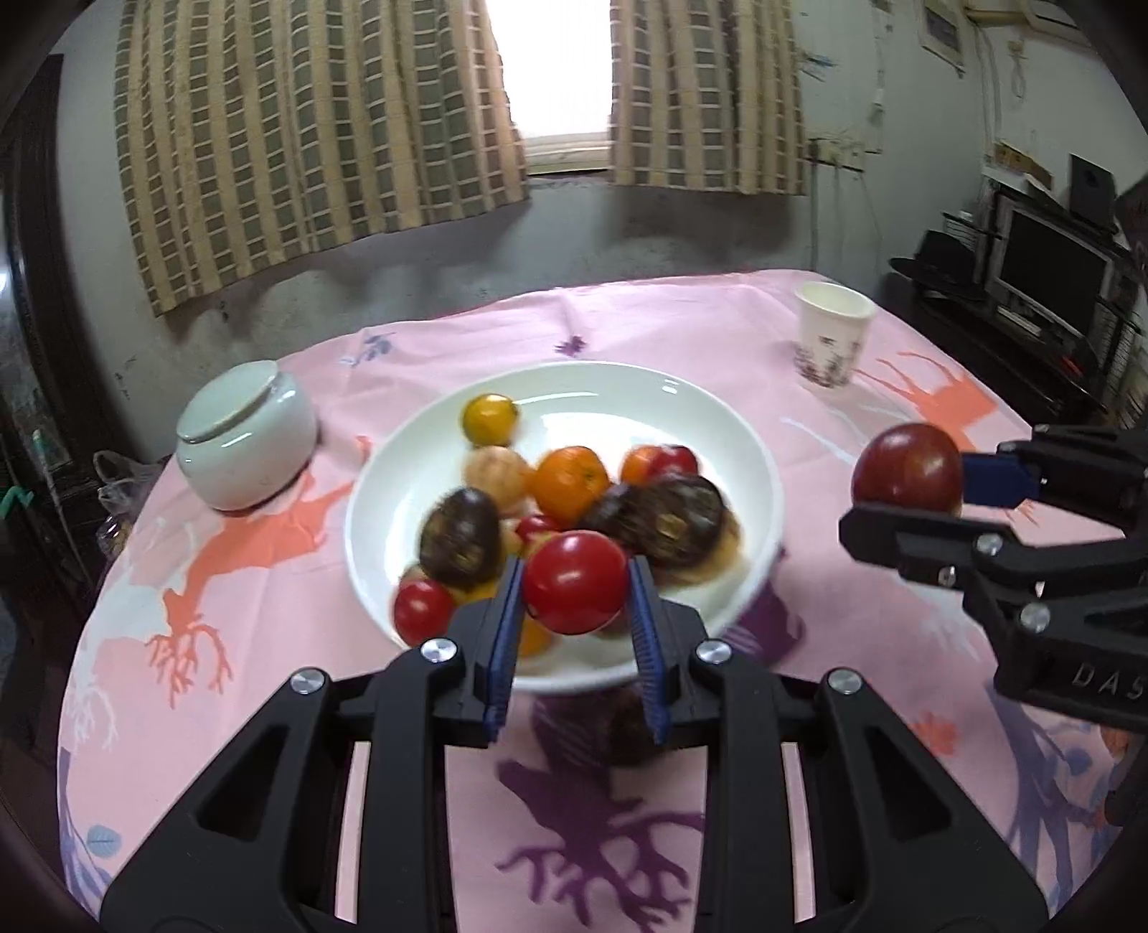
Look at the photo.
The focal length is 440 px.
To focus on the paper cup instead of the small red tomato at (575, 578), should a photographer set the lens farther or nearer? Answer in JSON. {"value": "farther"}
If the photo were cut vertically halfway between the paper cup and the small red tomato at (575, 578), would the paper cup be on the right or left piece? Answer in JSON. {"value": "right"}
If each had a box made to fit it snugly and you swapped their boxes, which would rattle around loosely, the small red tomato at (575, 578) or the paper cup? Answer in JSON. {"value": "the small red tomato"}
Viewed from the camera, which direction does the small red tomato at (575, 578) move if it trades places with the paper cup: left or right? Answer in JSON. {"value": "right"}
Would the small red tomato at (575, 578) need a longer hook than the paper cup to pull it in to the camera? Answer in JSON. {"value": "no"}
